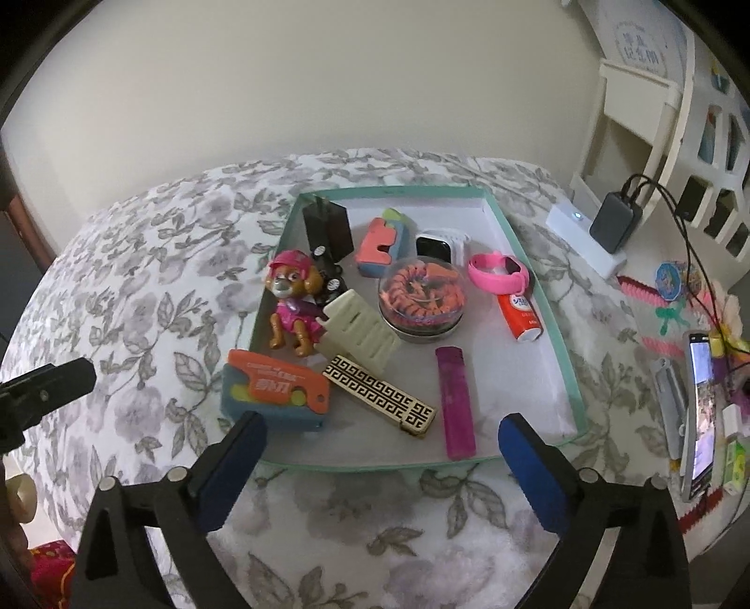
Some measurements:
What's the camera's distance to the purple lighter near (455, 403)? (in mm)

185 millimeters

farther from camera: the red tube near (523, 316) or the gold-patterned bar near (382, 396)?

the red tube

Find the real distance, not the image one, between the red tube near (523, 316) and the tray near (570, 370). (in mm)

59 millimeters

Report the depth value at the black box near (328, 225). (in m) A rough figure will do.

0.24 meters

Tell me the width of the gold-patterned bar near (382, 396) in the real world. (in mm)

19 millimeters

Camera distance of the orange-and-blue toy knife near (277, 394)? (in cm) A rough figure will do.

16 centimeters

